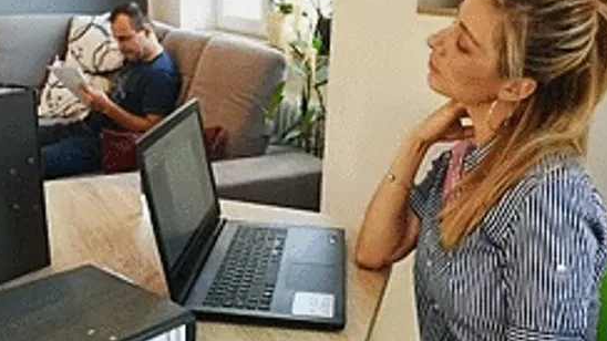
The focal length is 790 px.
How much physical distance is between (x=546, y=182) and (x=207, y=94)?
2252 millimetres

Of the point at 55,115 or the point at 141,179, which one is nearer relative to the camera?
the point at 141,179

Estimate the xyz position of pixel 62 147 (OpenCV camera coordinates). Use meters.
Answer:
(-0.99, -0.09, 3.23)

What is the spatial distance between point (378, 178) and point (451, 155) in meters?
0.51

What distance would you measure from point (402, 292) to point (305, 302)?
77 cm

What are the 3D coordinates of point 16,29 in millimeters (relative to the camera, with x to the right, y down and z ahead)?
(-1387, -681, 3805)

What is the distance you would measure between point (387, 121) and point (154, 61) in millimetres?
1679

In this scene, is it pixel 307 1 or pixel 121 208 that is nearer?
pixel 121 208

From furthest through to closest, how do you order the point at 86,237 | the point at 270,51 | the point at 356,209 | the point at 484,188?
1. the point at 270,51
2. the point at 356,209
3. the point at 86,237
4. the point at 484,188

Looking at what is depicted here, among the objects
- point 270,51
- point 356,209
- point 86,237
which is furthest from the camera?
point 270,51

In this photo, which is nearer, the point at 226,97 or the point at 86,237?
the point at 86,237

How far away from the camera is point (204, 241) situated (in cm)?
138

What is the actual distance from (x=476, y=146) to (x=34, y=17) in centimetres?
318

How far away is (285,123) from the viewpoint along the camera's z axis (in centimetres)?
316

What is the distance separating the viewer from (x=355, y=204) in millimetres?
1925

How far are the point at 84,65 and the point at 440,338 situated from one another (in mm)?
2797

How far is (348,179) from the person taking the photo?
192 centimetres

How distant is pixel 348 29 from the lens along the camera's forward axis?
1.81m

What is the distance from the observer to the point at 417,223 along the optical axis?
146 cm

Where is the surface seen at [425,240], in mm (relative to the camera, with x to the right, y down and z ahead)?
(194, 112, 1266)

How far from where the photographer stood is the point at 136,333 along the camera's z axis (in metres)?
1.01

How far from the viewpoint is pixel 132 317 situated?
1.05 m

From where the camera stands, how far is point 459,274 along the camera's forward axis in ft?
3.76
